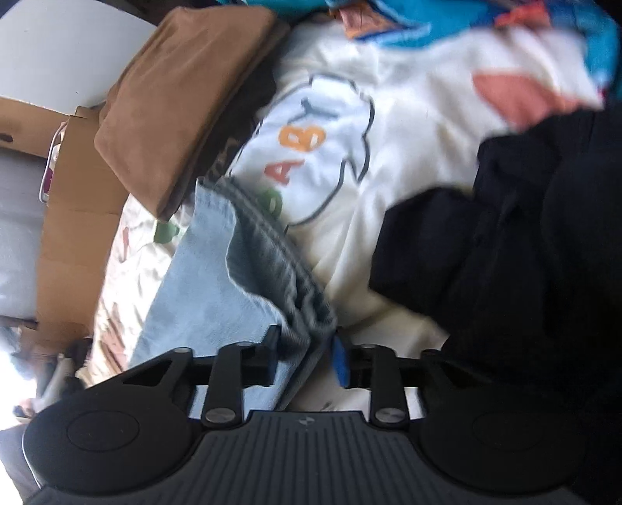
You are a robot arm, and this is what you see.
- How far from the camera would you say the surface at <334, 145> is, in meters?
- About 0.224m
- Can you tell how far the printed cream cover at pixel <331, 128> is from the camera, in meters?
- About 0.230m
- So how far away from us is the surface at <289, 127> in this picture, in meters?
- About 0.253m
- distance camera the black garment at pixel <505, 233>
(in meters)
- About 0.102m
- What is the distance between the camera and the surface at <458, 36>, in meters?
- About 0.138m
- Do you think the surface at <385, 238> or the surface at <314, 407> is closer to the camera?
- The surface at <385, 238>
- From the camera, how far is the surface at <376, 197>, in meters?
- About 0.172m
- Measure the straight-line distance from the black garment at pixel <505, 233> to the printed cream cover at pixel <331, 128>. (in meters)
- About 0.177m
